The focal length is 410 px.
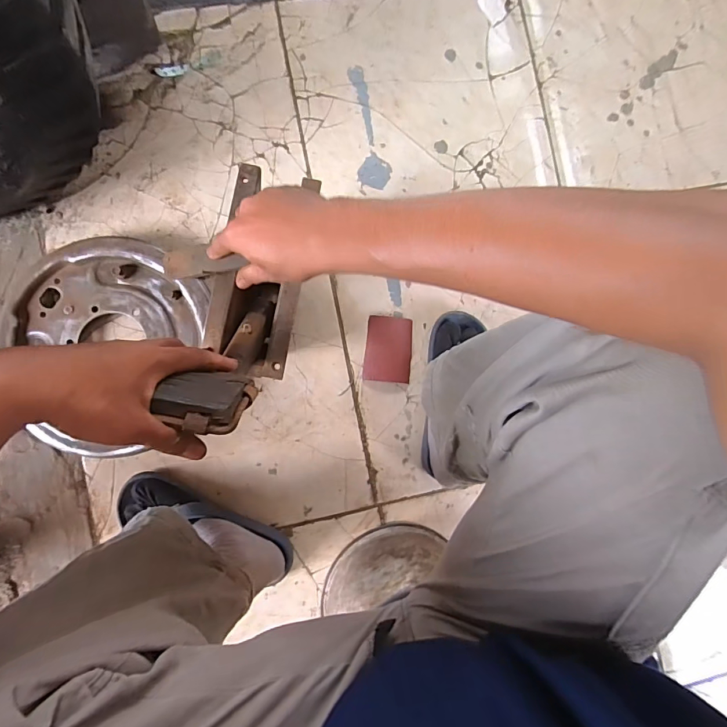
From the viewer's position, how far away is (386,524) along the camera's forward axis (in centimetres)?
63.9

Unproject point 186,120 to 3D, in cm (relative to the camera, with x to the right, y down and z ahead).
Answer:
(-27.3, -37.4, 63.8)

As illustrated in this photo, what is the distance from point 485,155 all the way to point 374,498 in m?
0.575

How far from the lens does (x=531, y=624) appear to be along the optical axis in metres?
0.317

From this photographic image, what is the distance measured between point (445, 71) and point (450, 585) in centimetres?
73.1

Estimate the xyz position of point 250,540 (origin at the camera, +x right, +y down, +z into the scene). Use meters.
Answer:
(-0.148, 0.231, 0.542)

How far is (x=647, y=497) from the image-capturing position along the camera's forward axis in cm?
21.5

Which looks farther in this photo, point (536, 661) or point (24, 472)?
point (24, 472)

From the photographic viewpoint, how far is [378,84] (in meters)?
0.652

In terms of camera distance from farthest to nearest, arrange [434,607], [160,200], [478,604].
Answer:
[160,200] > [434,607] > [478,604]

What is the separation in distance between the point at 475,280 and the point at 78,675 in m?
0.324

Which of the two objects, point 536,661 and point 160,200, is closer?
point 536,661

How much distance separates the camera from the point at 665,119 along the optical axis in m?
0.686

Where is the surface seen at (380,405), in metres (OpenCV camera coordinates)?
(0.027, 0.066, 0.645)

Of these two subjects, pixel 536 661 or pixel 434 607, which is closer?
pixel 536 661

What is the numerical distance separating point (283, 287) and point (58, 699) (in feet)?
1.290

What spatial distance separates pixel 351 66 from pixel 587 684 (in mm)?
783

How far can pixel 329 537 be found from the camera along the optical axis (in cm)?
63.3

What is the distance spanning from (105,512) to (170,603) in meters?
0.322

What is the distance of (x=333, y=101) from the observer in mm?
649

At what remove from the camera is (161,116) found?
63.5 centimetres

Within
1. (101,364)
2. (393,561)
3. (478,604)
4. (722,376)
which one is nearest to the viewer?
(722,376)

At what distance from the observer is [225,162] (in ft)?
2.070
